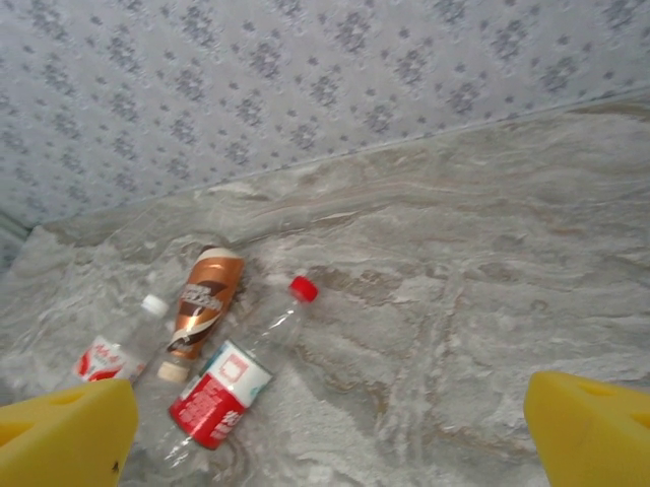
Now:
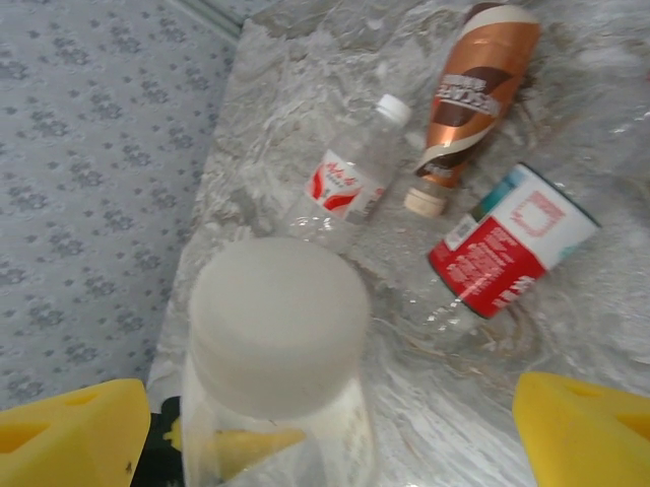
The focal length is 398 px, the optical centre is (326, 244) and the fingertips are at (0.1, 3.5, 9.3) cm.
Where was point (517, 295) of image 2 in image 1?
[229, 427]
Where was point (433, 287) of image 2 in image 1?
[171, 432]
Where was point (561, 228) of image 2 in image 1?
[246, 375]
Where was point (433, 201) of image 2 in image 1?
[179, 369]
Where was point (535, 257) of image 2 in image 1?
[235, 396]
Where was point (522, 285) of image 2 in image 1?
[230, 418]
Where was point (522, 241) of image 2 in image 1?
[226, 386]
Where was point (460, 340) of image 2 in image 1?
[197, 479]
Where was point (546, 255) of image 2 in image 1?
[242, 394]
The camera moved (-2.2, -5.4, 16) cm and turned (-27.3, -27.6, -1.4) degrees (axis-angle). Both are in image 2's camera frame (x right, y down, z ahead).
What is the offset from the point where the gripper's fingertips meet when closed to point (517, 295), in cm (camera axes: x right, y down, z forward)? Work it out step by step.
Same point in image 1: (229, 427)
Lens distortion: small
Corrected for the turn = (229, 427) rotated by (27.3, 27.6, 1.4) degrees = (426, 223)
Shift in x = 426 − 517 = -91 px
Pixels from centre = 426 − 326 = 100 px
Depth = (focal length × move right − pixels from centre × move ahead) / shift = (398 × (-2.2) − 100 × 16) / (-91) = (-875.6 − 1600) / (-91) = -2475.6 / (-91) = 27.2 cm
Right of the camera = (x − centre x) × depth / focal length = (517 − 326) × 27.2 / 398 = 13.1 cm
Down from the camera = (y − centre y) × depth / focal length = (295 − 244) × 27.2 / 398 = 3.5 cm
From the fingertips = (right, down, depth) − fingertips = (13.1, 3.5, 27.2) − (0.1, 3.5, 9.3) = (13.0, 0.0, 17.9) cm
Would the fingertips close on that exact spot? no
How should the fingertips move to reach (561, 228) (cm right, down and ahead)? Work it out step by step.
Same point in image 1: (246, 375)
Lens distortion: small
Corrected for the turn = (246, 375) rotated by (27.3, 27.6, 1.4) degrees = (444, 178)
Shift in x = 444 − 561 = -117 px
Pixels from centre = 444 − 326 = 118 px
Depth = (focal length × move right − pixels from centre × move ahead) / shift = (398 × (-2.2) − 118 × 16) / (-117) = (-875.6 − 1888) / (-117) = -2763.6 / (-117) = 23.6 cm
Right of the camera = (x − centre x) × depth / focal length = (561 − 326) × 23.6 / 398 = 13.9 cm
Down from the camera = (y − centre y) × depth / focal length = (228 − 244) × 23.6 / 398 = -0.9 cm
From the fingertips = (right, down, depth) − fingertips = (13.9, -0.9, 23.6) − (0.1, 3.5, 9.3) = (13.8, -4.4, 14.3) cm
Would the fingertips close on that exact spot? no
